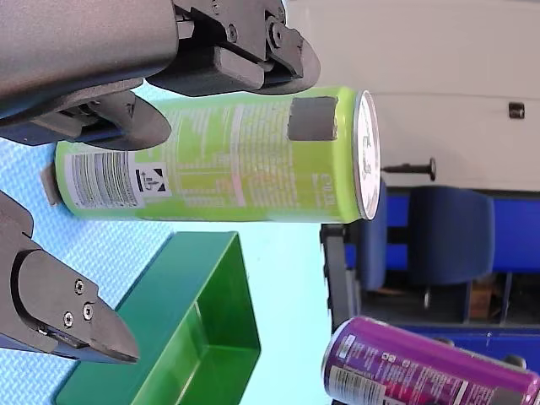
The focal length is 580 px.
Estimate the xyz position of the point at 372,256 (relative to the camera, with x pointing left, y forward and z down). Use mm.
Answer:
(-563, 2199, 101)

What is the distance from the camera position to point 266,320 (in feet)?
1.81

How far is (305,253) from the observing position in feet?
2.20

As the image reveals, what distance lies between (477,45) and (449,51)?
0.14 meters

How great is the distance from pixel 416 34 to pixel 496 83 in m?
0.43

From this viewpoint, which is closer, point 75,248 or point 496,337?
point 75,248

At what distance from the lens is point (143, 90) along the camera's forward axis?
13.06 inches

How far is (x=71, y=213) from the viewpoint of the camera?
27.2 centimetres

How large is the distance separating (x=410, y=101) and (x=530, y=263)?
1091 mm

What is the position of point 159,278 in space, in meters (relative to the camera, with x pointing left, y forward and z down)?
(0.040, 0.328, 0.027)

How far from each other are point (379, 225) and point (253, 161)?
211.9 centimetres

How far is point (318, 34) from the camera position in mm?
2380

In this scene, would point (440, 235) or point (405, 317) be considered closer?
point (440, 235)

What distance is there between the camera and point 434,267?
2374 millimetres

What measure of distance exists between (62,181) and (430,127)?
243.5 centimetres

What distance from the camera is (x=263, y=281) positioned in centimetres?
54.0

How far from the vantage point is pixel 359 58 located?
237.8 centimetres

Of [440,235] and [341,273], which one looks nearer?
[440,235]

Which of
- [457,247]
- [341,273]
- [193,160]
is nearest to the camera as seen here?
[193,160]

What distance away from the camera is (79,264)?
27.8 cm

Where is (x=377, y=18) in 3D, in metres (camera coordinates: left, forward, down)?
(-0.644, 2.245, -0.929)

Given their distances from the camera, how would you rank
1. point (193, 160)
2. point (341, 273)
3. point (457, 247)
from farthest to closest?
point (341, 273) → point (457, 247) → point (193, 160)

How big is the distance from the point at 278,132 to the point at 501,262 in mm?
2804
